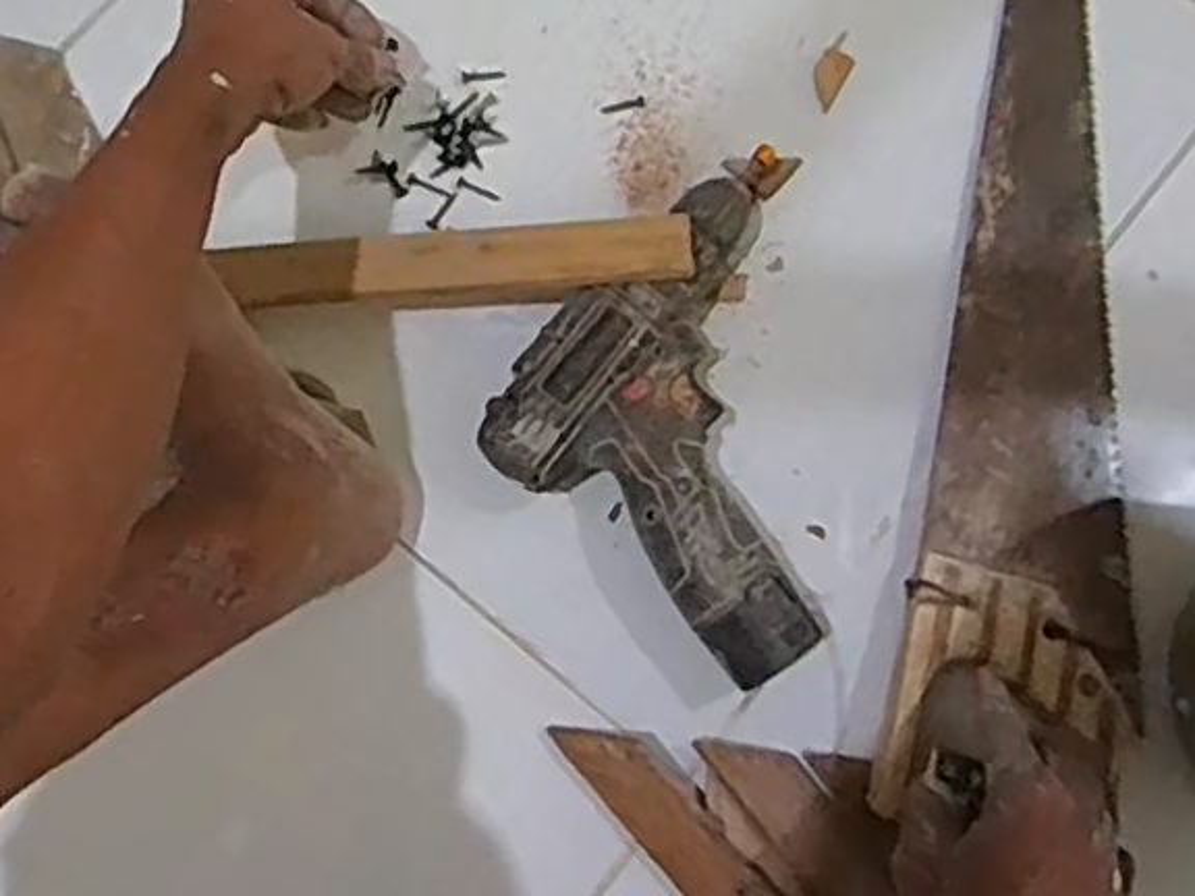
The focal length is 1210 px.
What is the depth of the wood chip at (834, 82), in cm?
65.9
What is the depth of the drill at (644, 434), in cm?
59.9
